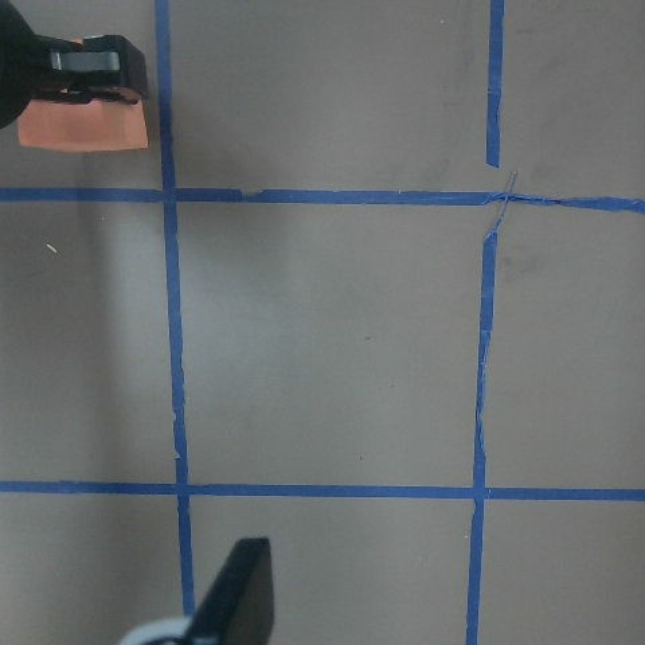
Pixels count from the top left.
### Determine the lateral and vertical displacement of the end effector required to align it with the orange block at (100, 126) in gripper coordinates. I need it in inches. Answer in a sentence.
It's 8.6in to the left and 6.3in up in the gripper's frame.

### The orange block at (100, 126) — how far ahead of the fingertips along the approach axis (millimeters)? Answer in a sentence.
The axial distance from the jaws to the orange block at (100, 126) is 263mm.

